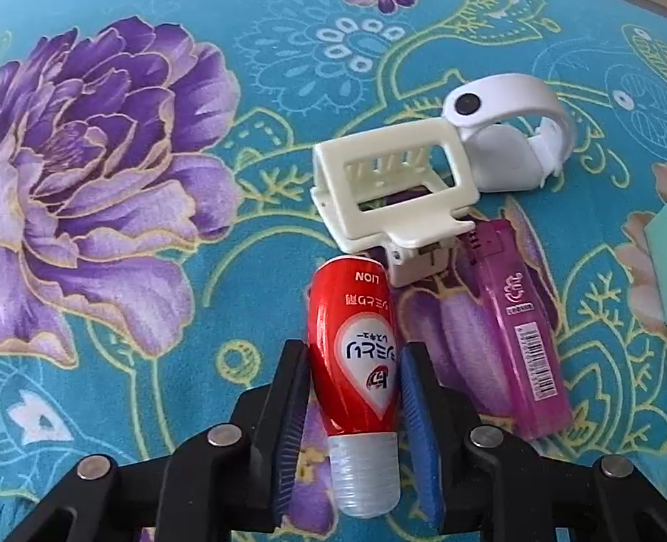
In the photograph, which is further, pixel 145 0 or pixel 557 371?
pixel 145 0

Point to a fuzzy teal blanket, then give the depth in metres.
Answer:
(58, 164), 0.162 metres

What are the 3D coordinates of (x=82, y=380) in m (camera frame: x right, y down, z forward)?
(-0.085, 0.038, 0.127)

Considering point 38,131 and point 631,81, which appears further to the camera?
point 631,81

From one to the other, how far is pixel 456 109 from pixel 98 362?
0.15 metres

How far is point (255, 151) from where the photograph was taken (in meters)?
0.17

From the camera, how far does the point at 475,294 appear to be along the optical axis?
152mm

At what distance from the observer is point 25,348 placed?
0.13 meters

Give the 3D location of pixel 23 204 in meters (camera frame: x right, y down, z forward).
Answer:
(-0.134, -0.026, 0.152)

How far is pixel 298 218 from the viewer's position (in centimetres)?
15.8

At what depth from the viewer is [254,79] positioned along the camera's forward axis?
0.18 m

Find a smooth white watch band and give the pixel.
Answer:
(513, 136)

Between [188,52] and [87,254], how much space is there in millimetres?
116

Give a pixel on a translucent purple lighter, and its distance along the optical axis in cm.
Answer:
(520, 335), 13.4 cm

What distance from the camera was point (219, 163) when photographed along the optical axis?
0.544ft

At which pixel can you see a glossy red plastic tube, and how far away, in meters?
(358,363), 0.106 meters

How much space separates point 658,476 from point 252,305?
0.542 ft

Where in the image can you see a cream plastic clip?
[392,193]

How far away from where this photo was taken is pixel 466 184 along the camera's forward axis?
0.14 meters

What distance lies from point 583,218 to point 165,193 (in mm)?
174

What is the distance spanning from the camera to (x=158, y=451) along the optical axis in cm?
11.9

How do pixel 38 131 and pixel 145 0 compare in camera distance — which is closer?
pixel 38 131
